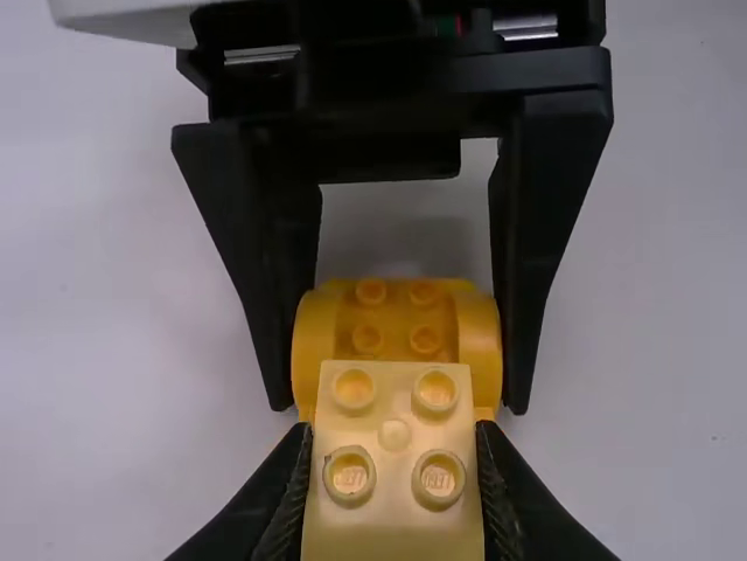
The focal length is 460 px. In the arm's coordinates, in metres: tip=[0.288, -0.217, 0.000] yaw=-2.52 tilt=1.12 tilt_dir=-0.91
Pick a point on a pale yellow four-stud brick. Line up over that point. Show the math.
Pale yellow four-stud brick: pixel (393, 436)
Going straight down, the gripper lands at: (385, 450)
Offset right in the image: about 0.002 m
Offset up in the image: about 0.001 m
Image right, in the arm's axes = (cos(yaw), sin(yaw)) = (cos(-2.52), sin(-2.52)) = (-0.813, -0.582)
Image up, in the arm's axes = (-sin(yaw), cos(yaw)) = (0.582, -0.813)
Move = offset right * image right + offset up * image up = 0.002 * (-0.813, -0.582) + 0.001 * (0.582, -0.813) = (-0.001, -0.002) m
New position = tip + move = (0.288, -0.217) + (-0.001, -0.002) = (0.287, -0.219) m
Distance to move = sqrt((-0.001)^2 + (-0.002)^2) = 0.002 m
Lined up already (within 0.02 m)? 0.002 < 0.02, so yes
